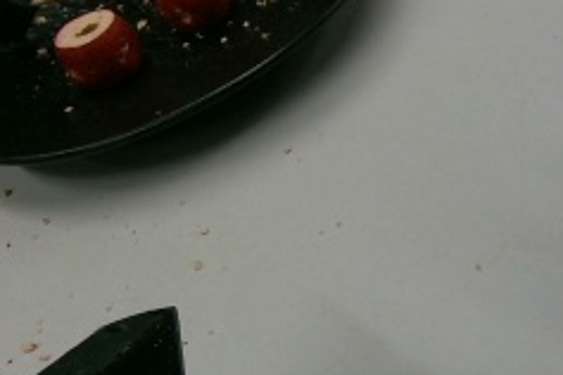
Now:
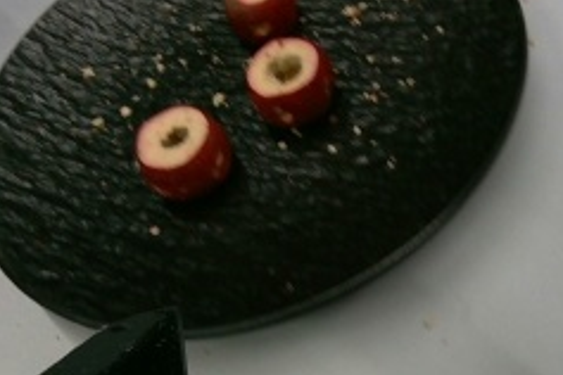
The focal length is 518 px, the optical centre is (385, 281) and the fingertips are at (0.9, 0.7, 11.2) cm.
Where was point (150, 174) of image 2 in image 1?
[63, 56]
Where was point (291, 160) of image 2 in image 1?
[190, 53]
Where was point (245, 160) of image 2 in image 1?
[153, 55]
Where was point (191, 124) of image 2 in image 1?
[102, 19]
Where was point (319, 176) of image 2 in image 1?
[210, 59]
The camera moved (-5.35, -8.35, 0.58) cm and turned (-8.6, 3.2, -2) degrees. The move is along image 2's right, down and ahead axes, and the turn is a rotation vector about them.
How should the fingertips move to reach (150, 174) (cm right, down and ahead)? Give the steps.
Same point in image 1: (63, 56)
Lens distortion: small
Corrected for the turn = (63, 56) rotated by (8.6, -3.2, 2) degrees = (1, -69)
Shift in y = -69 - 174 = -243 px
Pixels from centre = -69 - 281 = -350 px
Depth = (focal length × move down - pixels from centre × move ahead) / shift = (518 × (-8.35) - (-350) × 0.58) / (-243) = (-4325.3 - (-203)) / (-243) = -4122.3 / (-243) = 17.0 cm
Right of the camera = (x - centre x) × depth / focal length = (150 - 385) × 17.0 / 518 = -7.7 cm
Down from the camera = (y - centre y) × depth / focal length = (174 - 281) × 17.0 / 518 = -3.5 cm
From the fingertips = (right, down, depth) - fingertips = (-7.7, -3.5, 17.0) - (0.9, 0.7, 11.2) = (-8.6, -4.2, 5.8) cm
Is that point where the fingertips would close? no
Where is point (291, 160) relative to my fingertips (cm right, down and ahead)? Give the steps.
Same point in image 1: (190, 53)
Lens distortion: small
Corrected for the turn = (190, 53) rotated by (8.6, -3.2, 2) degrees = (148, -63)
Shift in y = -63 - 160 = -223 px
Pixels from centre = -63 - 281 = -344 px
Depth = (focal length × move down - pixels from centre × move ahead) / shift = (518 × (-8.35) - (-344) × 0.58) / (-223) = (-4325.3 - (-199.52)) / (-223) = -4125.78 / (-223) = 18.5 cm
Right of the camera = (x - centre x) × depth / focal length = (291 - 385) × 18.5 / 518 = -3.4 cm
Down from the camera = (y - centre y) × depth / focal length = (160 - 281) × 18.5 / 518 = -4.3 cm
From the fingertips = (right, down, depth) - fingertips = (-3.4, -4.3, 18.5) - (0.9, 0.7, 11.2) = (-4.3, -5.0, 7.3) cm
Is that point where the fingertips would close? no
